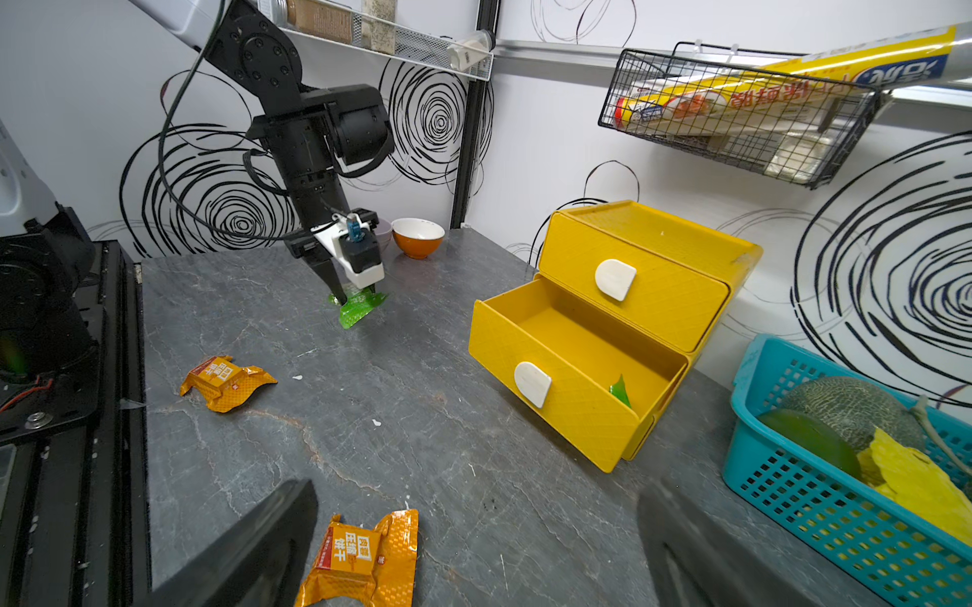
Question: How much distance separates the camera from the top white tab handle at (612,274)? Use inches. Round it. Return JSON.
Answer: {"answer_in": 14}

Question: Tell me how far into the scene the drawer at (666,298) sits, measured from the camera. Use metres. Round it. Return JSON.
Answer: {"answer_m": 0.32}

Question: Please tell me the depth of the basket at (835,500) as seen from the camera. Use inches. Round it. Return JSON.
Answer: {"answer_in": 12}

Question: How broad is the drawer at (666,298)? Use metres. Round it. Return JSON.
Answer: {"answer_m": 0.07}

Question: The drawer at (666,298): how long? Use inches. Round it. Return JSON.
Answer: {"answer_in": 7}

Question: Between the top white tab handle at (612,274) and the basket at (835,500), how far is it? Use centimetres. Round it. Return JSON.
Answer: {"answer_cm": 28}

